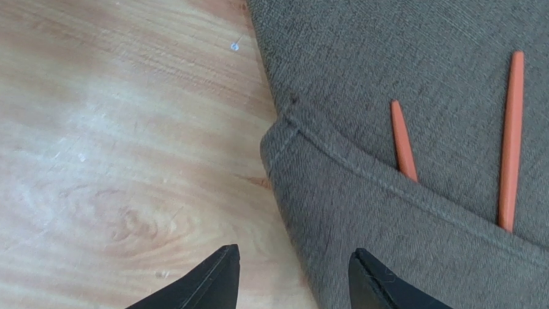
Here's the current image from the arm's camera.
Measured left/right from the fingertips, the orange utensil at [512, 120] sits 11 cm right.
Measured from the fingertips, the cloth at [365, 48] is 10 cm away.
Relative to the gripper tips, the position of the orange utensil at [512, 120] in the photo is higher.
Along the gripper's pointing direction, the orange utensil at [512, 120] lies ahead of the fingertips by 8 cm.
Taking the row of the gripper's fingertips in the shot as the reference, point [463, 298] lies below it.
